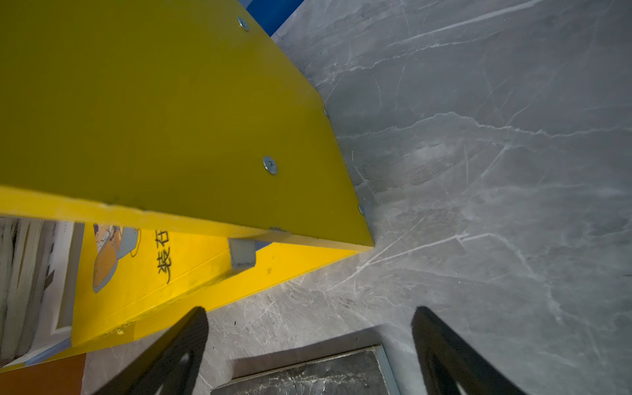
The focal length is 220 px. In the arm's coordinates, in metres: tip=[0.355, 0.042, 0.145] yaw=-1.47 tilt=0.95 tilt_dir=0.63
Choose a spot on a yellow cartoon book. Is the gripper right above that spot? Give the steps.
Yellow cartoon book: at (141, 268)
Going straight down, the gripper lands at: (392, 291)
Error right in the image ≈ -0.105 m
Error up in the image ≈ 0.021 m
Image right, in the arm's axes = (cos(yaw), sin(yaw)) = (cos(-1.47), sin(-1.47)) = (0.101, -0.995)
Image up, in the arm's axes = (-sin(yaw), cos(yaw)) = (0.995, 0.101)
Move = error right * image right + error up * image up = -0.105 * (0.101, -0.995) + 0.021 * (0.995, 0.101) = (0.010, 0.107) m
New position = tip + move = (0.355, 0.042) + (0.010, 0.107) = (0.365, 0.149) m
Distance to move = sqrt(0.010^2 + 0.107^2) = 0.107 m
Lined up (within 0.02 m)? 0.107 >= 0.02, so no
